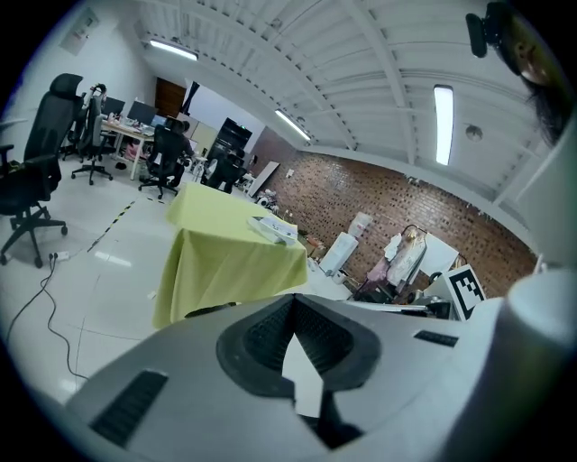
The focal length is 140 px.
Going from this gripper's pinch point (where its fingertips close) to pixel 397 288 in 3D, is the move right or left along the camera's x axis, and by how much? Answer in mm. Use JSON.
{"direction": "right", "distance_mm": 1489}

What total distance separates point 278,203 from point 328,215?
80.10 inches

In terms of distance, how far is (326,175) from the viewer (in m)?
3.571

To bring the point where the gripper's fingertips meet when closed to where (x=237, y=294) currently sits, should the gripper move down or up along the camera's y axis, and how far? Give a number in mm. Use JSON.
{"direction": "down", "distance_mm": 277}

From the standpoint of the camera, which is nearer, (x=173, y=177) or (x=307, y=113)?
(x=173, y=177)

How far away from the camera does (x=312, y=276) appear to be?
7.262ft

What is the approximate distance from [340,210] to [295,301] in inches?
126.23

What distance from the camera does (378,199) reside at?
2496mm

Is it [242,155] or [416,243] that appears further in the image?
[242,155]

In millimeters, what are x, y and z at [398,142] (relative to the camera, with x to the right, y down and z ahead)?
(2123, -1741, 2031)

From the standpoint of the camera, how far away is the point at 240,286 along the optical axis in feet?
2.004

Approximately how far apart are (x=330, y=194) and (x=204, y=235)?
3.351 m

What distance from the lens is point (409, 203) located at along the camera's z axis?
2.047m

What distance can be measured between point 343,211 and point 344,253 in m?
1.037

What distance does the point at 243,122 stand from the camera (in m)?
4.833

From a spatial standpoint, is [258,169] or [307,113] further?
[258,169]

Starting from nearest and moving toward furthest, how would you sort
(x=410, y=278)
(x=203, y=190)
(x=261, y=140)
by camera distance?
(x=203, y=190)
(x=410, y=278)
(x=261, y=140)

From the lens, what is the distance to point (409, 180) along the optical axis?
2.091 meters

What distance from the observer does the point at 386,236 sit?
2254 mm

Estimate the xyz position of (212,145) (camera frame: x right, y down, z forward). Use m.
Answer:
(-3.267, -3.472, 4.682)

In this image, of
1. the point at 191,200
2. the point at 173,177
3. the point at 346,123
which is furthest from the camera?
the point at 346,123

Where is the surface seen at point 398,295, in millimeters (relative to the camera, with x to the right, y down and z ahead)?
(1545, 958, 1570)

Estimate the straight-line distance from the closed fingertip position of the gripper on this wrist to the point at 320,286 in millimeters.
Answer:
2207

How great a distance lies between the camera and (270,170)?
536.5 centimetres

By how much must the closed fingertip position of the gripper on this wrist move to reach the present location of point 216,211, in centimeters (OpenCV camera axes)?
(-34.6, -13.5, 46.4)

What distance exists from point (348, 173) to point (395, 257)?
2.268 metres

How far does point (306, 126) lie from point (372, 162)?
2.297 meters
